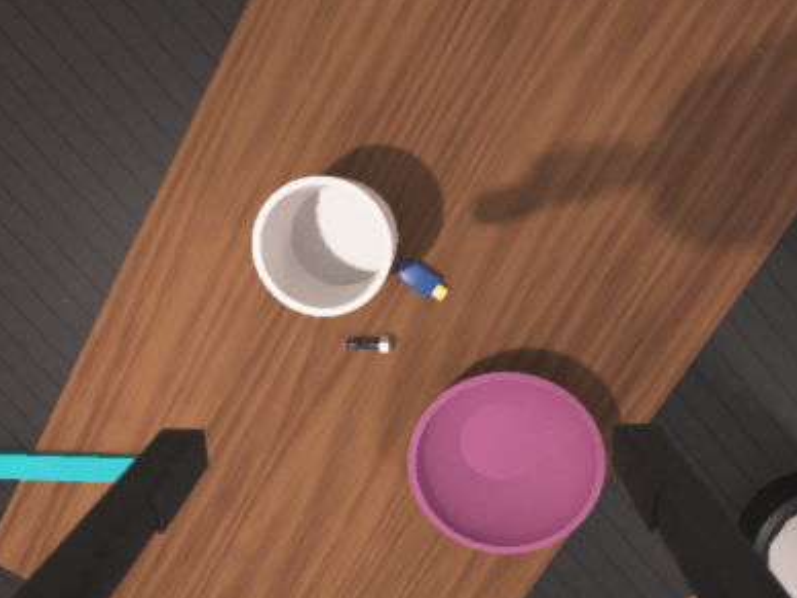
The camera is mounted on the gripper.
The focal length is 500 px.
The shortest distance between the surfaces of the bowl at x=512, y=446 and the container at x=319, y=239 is 7.0 centimetres.
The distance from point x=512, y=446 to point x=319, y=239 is 17.5 centimetres.
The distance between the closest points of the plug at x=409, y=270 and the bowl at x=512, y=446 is 4.8 centimetres.
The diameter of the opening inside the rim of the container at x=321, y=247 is 6.3 centimetres.
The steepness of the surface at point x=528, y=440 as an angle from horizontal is 0 deg.
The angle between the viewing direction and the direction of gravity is 15 deg.
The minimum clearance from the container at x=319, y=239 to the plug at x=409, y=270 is 0.6 centimetres.
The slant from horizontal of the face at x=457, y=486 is 37 deg.
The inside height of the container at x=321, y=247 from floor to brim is 4.7 centimetres.
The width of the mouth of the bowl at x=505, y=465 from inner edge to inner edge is 10.3 centimetres.
